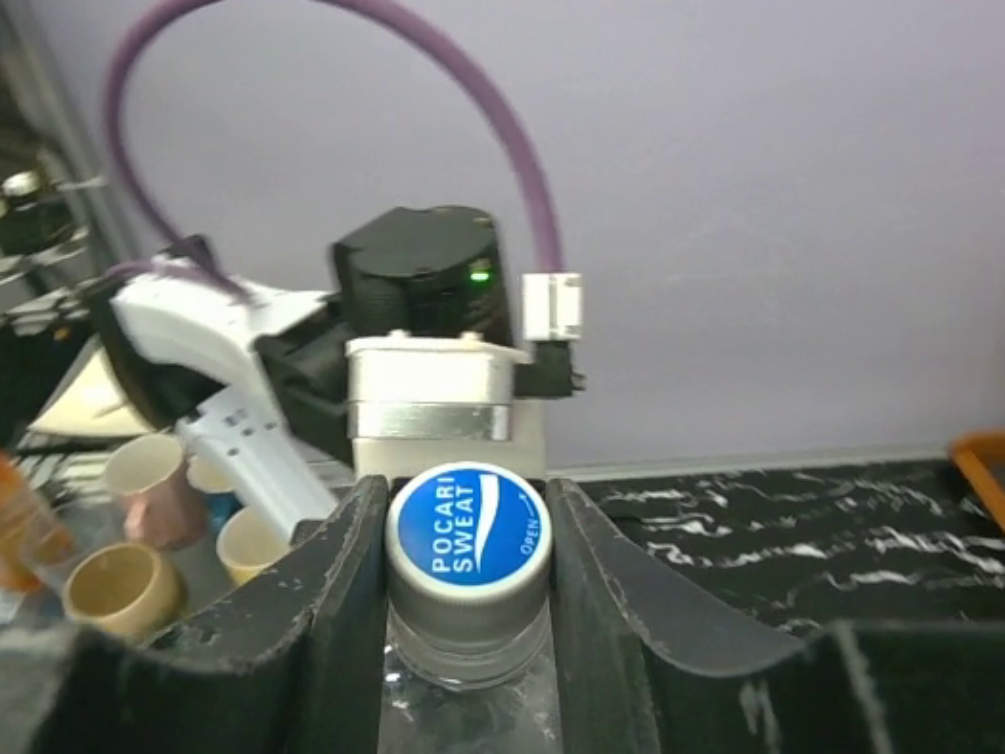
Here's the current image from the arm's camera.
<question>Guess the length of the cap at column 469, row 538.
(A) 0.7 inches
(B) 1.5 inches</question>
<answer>(B)</answer>
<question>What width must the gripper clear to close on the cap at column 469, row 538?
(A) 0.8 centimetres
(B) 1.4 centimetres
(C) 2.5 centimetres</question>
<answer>(C)</answer>
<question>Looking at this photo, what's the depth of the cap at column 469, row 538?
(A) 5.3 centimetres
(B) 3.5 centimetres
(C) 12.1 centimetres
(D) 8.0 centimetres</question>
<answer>(C)</answer>
